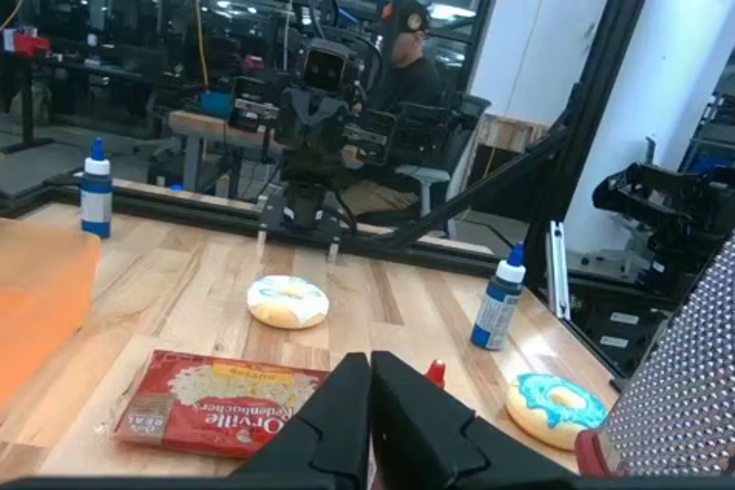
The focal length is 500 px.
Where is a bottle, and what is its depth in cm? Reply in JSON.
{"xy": [504, 291], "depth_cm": 52.6}
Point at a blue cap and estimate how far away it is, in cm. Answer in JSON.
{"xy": [99, 144], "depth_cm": 60.0}
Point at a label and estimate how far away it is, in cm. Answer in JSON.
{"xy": [621, 317], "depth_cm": 80.3}
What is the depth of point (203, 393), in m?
0.356
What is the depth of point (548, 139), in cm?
70.2
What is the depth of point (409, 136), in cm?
208.6
